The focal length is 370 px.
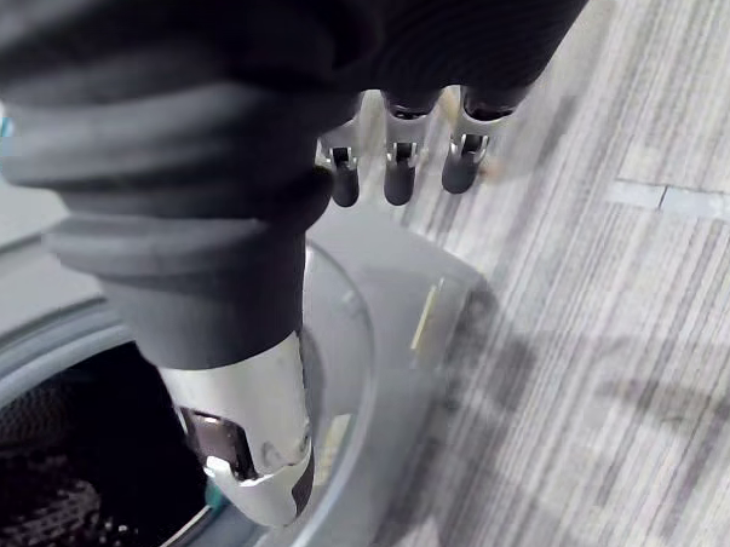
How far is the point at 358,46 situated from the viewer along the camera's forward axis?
5.2cm

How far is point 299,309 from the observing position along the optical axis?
71mm

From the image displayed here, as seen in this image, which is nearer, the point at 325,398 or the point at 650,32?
the point at 325,398

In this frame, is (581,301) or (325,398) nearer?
(325,398)

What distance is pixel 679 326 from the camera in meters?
0.457

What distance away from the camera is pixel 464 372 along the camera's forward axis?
23.00 inches

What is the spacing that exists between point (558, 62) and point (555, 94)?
0.055 metres

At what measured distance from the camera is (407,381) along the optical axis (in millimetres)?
517

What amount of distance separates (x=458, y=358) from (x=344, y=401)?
0.853 feet

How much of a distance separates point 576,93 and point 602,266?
0.272m

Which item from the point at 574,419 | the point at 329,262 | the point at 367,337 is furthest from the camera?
the point at 574,419

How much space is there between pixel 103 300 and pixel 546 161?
601mm

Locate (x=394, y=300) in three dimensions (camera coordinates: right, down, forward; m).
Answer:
(0.034, 0.032, 0.429)

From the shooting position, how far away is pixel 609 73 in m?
0.552

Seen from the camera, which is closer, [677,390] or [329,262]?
[329,262]

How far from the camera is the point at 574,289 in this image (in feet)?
1.721

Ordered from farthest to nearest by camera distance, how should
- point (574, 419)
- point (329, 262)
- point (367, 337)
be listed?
point (574, 419), point (367, 337), point (329, 262)

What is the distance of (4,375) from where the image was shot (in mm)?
170

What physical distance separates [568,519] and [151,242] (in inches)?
24.24

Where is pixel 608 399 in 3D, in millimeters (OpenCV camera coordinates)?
(320, 167, 480)

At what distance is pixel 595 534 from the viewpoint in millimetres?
457

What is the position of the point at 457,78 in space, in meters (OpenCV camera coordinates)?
(0.017, -0.037, 0.071)

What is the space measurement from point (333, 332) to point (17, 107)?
0.323 metres
